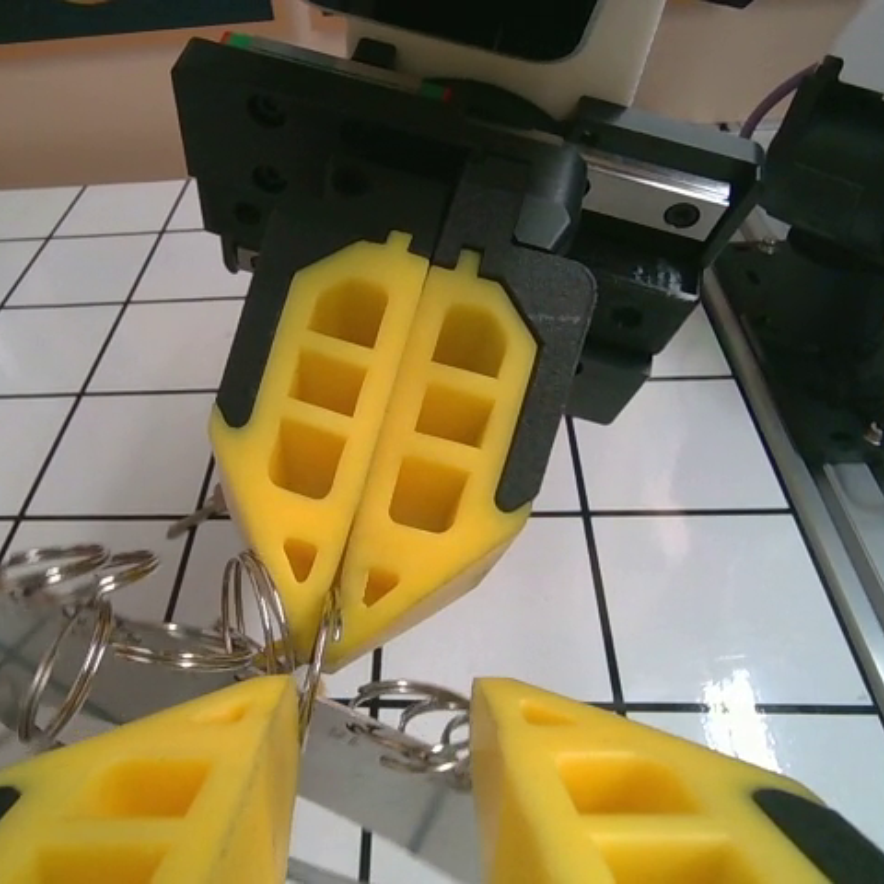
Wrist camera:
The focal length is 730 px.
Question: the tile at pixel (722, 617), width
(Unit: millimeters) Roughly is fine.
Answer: 95 mm

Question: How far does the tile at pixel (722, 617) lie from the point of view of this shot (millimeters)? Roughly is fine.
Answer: 318 mm

